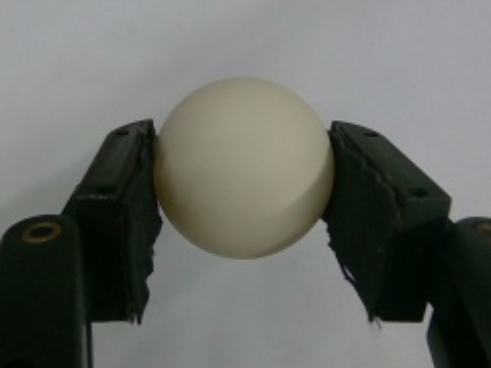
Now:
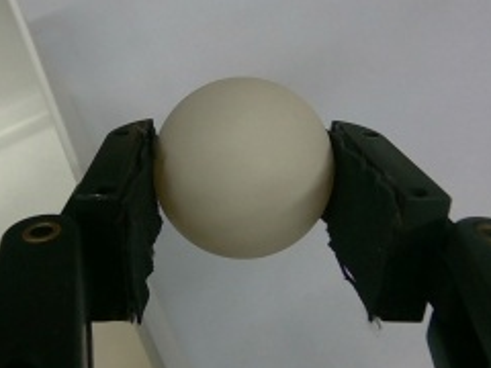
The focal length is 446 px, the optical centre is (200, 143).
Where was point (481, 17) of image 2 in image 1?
[352, 39]
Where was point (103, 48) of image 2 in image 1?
out of view
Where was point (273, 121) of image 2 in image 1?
moved
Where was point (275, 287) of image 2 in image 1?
out of view
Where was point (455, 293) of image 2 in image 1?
on the gripper
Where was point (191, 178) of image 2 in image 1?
moved
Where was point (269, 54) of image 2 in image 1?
[95, 113]
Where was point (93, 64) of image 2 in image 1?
out of view
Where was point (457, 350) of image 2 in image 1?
on the gripper
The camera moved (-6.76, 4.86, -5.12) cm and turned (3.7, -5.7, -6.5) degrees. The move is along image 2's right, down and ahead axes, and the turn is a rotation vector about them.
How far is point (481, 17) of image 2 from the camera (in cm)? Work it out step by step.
Same point in image 1: (352, 39)
Lens distortion: small
Corrected for the turn = (352, 39) rotated by (-3.7, 5.7, 6.5) degrees = (411, 86)
Shift in x = 411 - 481 = -70 px
Pixels from centre = 411 - 200 = 211 px
Depth = (focal length * move right - pixels from centre * move ahead) / shift = (446 * (-6.76) - 211 * (-5.12)) / (-70) = (-3014.96 - (-1080.32)) / (-70) = -1934.64 / (-70) = 27.6 cm
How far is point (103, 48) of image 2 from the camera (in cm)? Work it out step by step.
Same point in image 1: out of view, so can't triangulate
Depth by eye ≈ 27.3 cm
